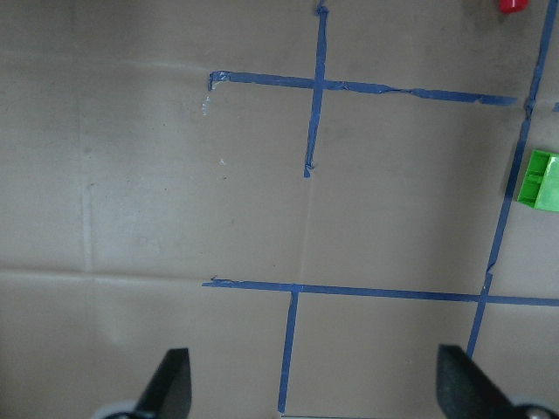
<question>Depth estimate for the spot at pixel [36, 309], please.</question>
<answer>The spot at pixel [36, 309] sits about 491 millimeters away.</answer>
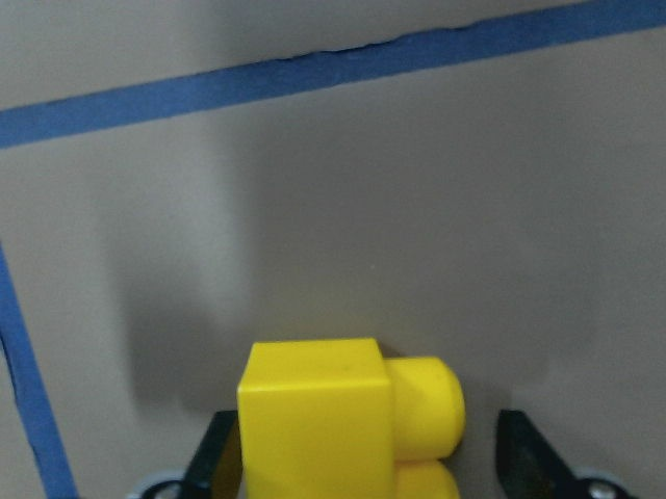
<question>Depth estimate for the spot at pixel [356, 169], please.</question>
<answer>The spot at pixel [356, 169] sits about 136 millimeters away.</answer>
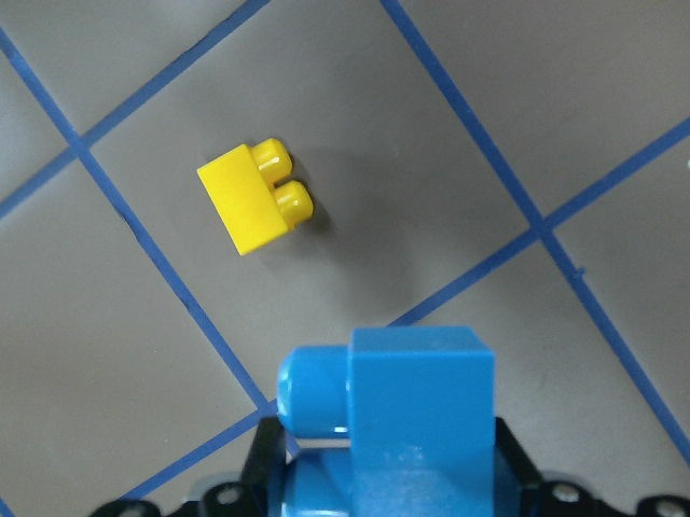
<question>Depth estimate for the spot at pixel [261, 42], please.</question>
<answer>The spot at pixel [261, 42] sits about 359 millimeters away.</answer>
